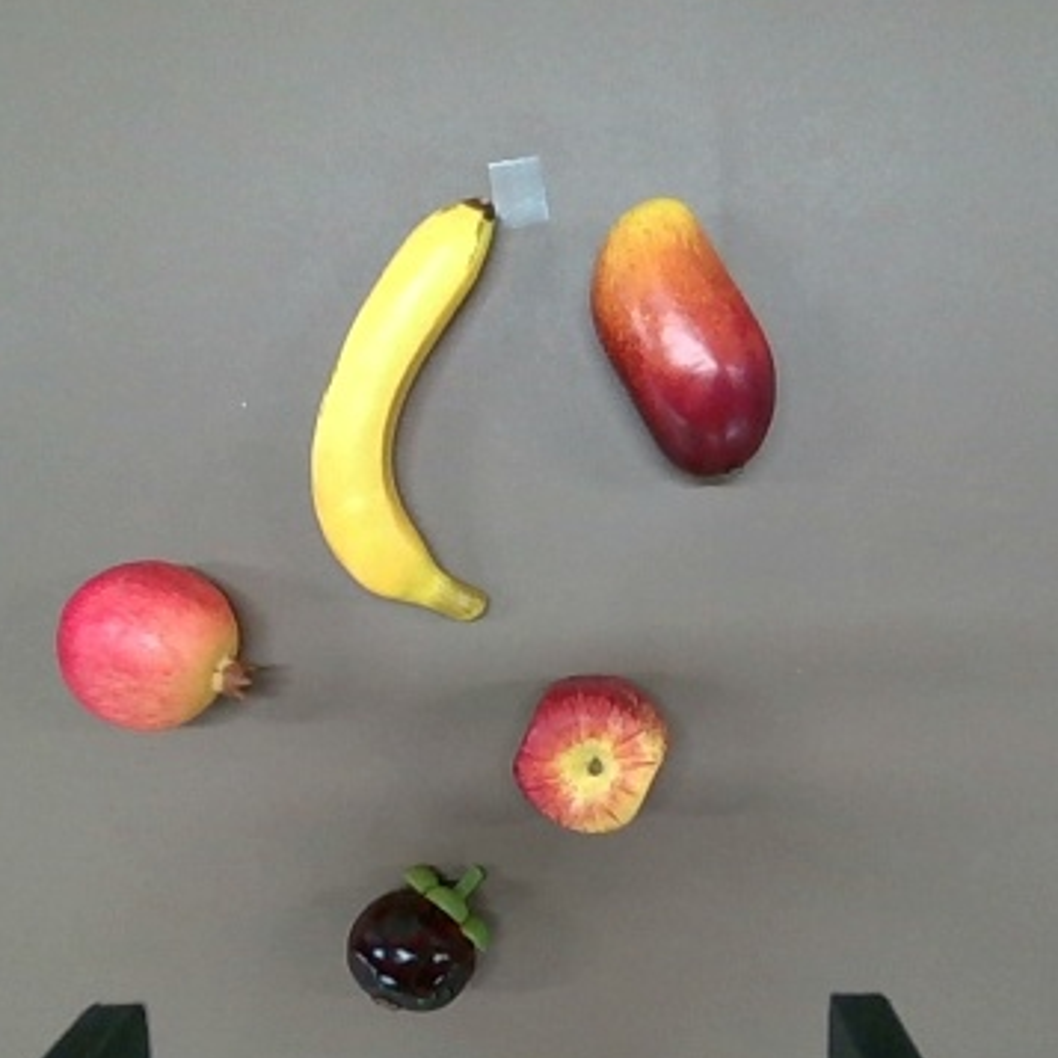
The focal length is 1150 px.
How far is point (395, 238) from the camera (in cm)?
53.0
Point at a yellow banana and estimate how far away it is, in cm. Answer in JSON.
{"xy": [425, 283], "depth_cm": 50.2}
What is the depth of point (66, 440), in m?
0.55
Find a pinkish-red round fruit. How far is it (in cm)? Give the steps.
Location: (149, 644)
Endpoints: (66, 686), (231, 603)
Size in pixels = √((231 - 66)² + (686 - 603)²) = 185 px
Actual size ≈ 7.9 cm
Depth = focal length × actual size / size in pixels = 1150 × 7.9 / 185 = 49.1 cm
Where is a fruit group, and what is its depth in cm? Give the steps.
Location: (674, 324)
Endpoints: (617, 220), (749, 459)
Size in pixels = √((749 - 617)² + (459 - 220)²) = 273 px
Actual size ≈ 11.7 cm
Depth = focal length × actual size / size in pixels = 1150 × 11.7 / 273 = 49.3 cm
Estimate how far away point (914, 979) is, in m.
0.58
